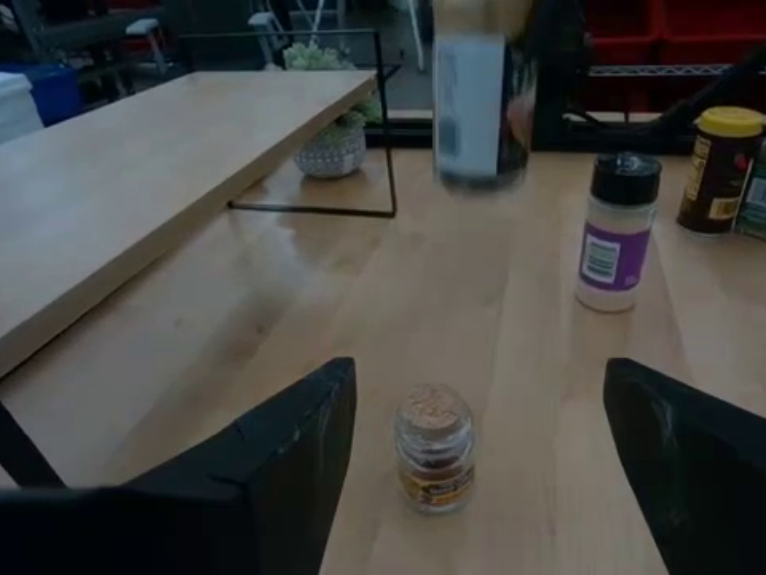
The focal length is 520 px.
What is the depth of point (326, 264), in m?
0.471
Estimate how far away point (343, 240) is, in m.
0.506
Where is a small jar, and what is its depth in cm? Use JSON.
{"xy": [626, 174], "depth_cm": 33.2}
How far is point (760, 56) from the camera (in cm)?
58.0
